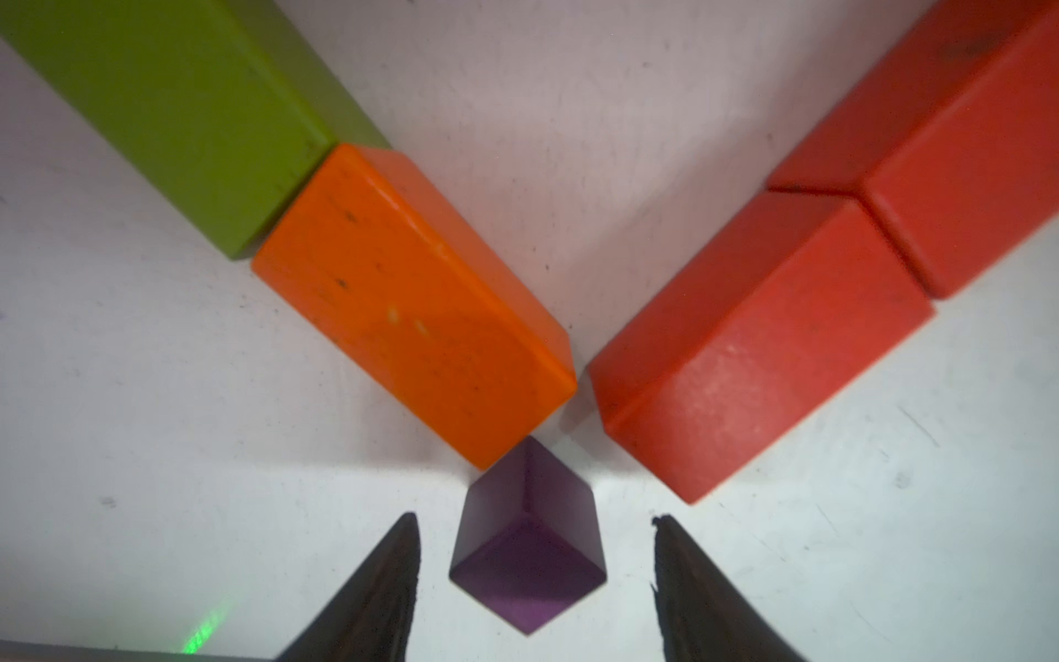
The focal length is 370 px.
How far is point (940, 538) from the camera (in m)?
0.125
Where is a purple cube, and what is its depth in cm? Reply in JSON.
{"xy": [527, 557], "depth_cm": 8.7}
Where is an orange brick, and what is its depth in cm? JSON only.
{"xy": [373, 256], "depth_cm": 6.6}
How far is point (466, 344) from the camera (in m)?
0.071
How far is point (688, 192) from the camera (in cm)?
8.9
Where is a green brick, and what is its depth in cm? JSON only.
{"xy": [200, 81], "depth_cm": 5.7}
